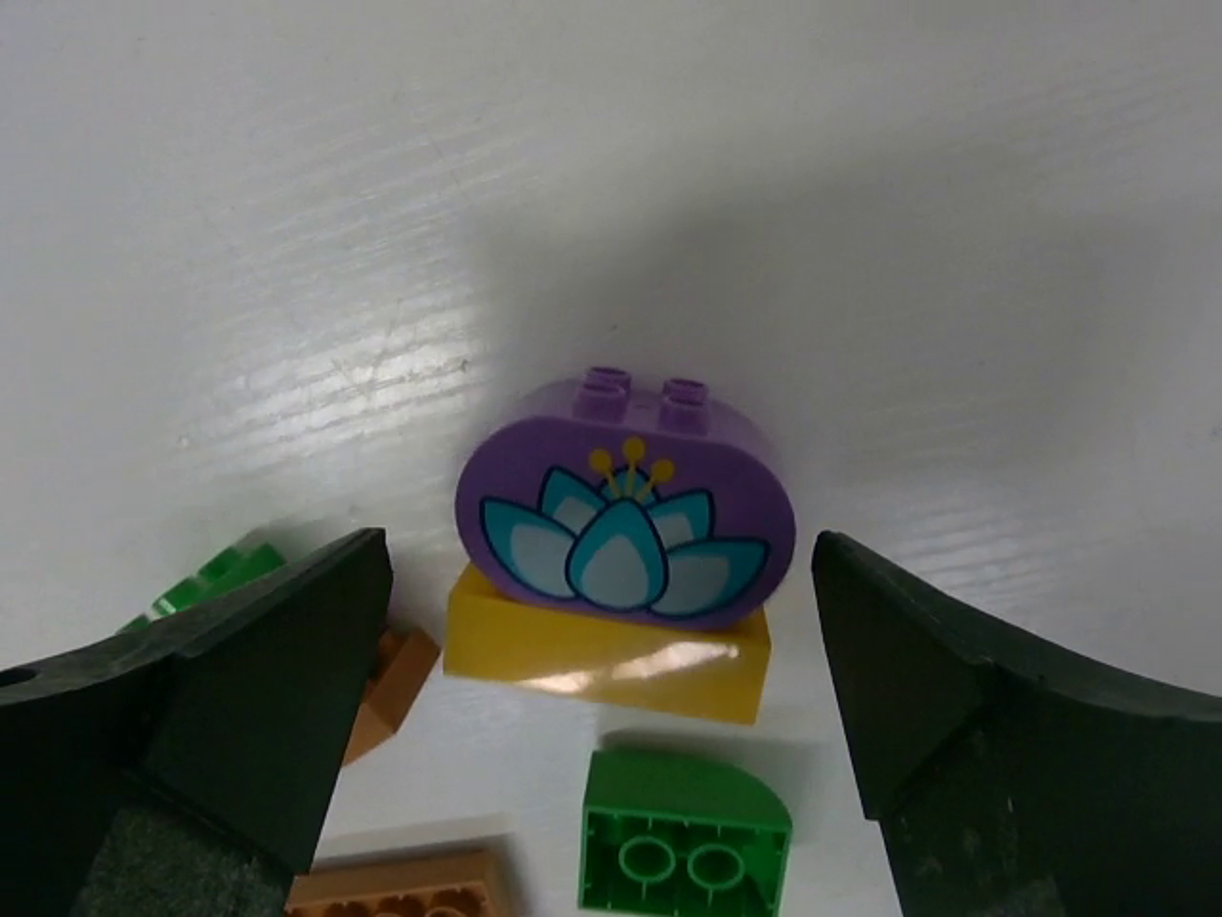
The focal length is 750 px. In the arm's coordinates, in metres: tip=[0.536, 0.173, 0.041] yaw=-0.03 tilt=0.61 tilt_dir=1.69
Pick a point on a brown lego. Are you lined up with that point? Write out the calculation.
Brown lego: at (405, 658)
Spot straight below the gripper: (598, 549)
Offset right in the picture ~ -0.048 m
Offset up in the picture ~ -0.035 m
Picture right, in the arm's axes = (cos(yaw), sin(yaw)) = (cos(-0.03), sin(-0.03)) = (1.000, -0.030)
Picture up, in the arm's axes = (-sin(yaw), cos(yaw)) = (0.030, 1.000)
Move = offset right * picture right + offset up * picture up = -0.048 * (1.000, -0.030) + (-0.035) * (0.030, 1.000) = (-0.049, -0.034) m
Goal = tip + move = (0.536, 0.173) + (-0.049, -0.034) = (0.487, 0.139) m
Distance to move = sqrt((-0.049)**2 + (-0.034)**2) = 0.060 m
Lined up (within 0.02 m)? 0.060 >= 0.02, so no
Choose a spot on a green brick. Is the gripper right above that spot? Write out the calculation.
Green brick: at (684, 835)
Spot straight below the gripper: (598, 549)
Offset right in the picture ~ 0.018 m
Offset up in the picture ~ -0.075 m
Picture right, in the arm's axes = (cos(yaw), sin(yaw)) = (cos(-0.03), sin(-0.03)) = (1.000, -0.030)
Picture up, in the arm's axes = (-sin(yaw), cos(yaw)) = (0.030, 1.000)
Move = offset right * picture right + offset up * picture up = 0.018 * (1.000, -0.030) + (-0.075) * (0.030, 1.000) = (0.016, -0.076) m
Goal = tip + move = (0.536, 0.173) + (0.016, -0.076) = (0.552, 0.097) m
Distance to move = sqrt(0.016**2 + (-0.076)**2) = 0.078 m
Lined up (within 0.02 m)? 0.078 >= 0.02, so no
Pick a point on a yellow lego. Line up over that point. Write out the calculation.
Yellow lego: at (690, 673)
Spot straight below the gripper: (598, 549)
Offset right in the picture ~ 0.019 m
Offset up in the picture ~ -0.022 m
Picture right, in the arm's axes = (cos(yaw), sin(yaw)) = (cos(-0.03), sin(-0.03)) = (1.000, -0.030)
Picture up, in the arm's axes = (-sin(yaw), cos(yaw)) = (0.030, 1.000)
Move = offset right * picture right + offset up * picture up = 0.019 * (1.000, -0.030) + (-0.022) * (0.030, 1.000) = (0.018, -0.023) m
Goal = tip + move = (0.536, 0.173) + (0.018, -0.023) = (0.554, 0.150) m
Distance to move = sqrt(0.018**2 + (-0.023)**2) = 0.029 m
Already lined up (within 0.02 m)? 0.029 >= 0.02, so no
